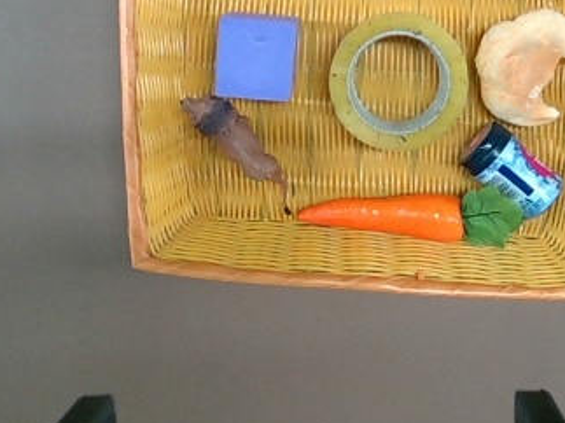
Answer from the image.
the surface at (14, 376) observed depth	67.0 cm.
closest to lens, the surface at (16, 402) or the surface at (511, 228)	The surface at (511, 228).
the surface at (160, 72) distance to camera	55.1 cm.
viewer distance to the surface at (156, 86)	54.8 cm.
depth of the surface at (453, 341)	61.3 cm.
